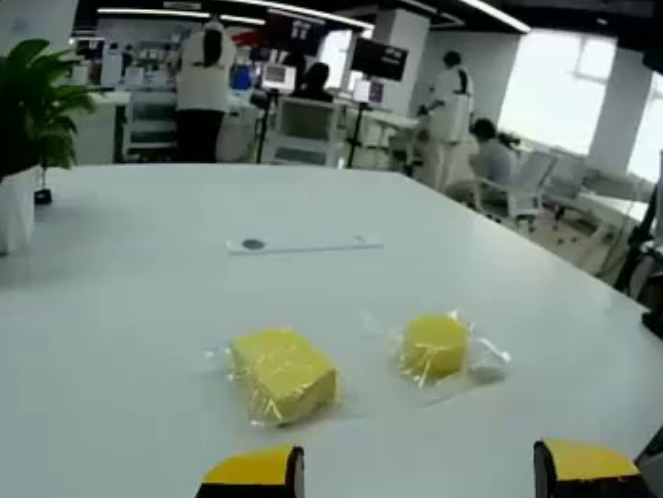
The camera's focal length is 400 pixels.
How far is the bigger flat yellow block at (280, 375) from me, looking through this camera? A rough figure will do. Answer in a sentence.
Looking through the camera, the bigger flat yellow block at (280, 375) is about 35 centimetres away.
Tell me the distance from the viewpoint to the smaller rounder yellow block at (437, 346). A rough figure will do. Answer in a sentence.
The z-distance from the camera to the smaller rounder yellow block at (437, 346) is 42 centimetres.
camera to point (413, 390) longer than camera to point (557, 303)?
No
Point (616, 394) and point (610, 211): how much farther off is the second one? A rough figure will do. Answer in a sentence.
Taking point (616, 394) as the reference, point (610, 211) is farther away by 150 centimetres.
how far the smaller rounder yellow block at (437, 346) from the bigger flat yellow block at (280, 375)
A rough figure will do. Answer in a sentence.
The distance from the smaller rounder yellow block at (437, 346) to the bigger flat yellow block at (280, 375) is 18 centimetres.
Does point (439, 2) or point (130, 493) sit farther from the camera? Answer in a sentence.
Looking at point (439, 2) and point (130, 493), the one further back is point (439, 2).
